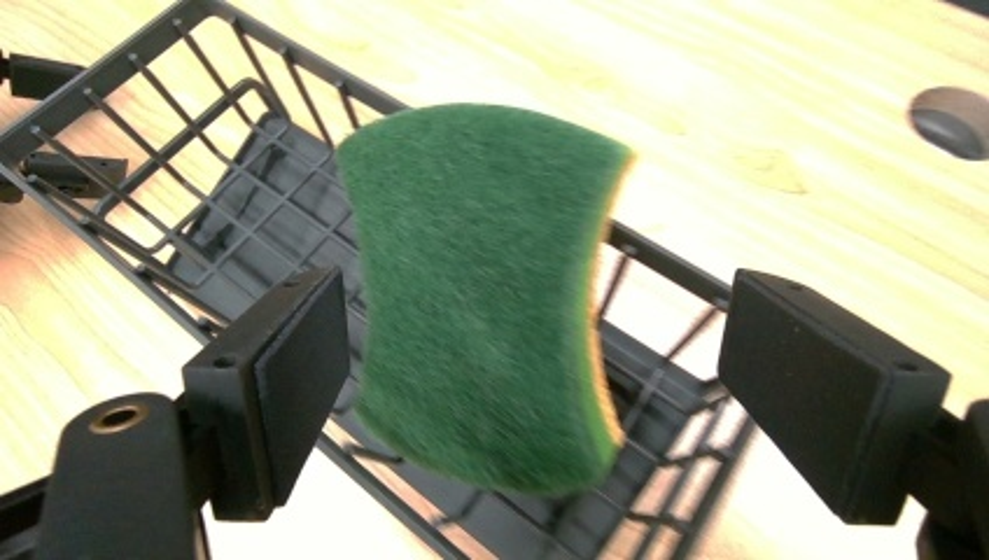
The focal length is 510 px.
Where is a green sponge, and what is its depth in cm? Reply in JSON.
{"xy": [481, 180], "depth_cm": 12.0}
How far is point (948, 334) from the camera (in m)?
0.221
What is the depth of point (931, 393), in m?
0.062
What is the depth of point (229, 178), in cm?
22.7
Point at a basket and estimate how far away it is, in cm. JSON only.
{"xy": [215, 103], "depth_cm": 22.0}
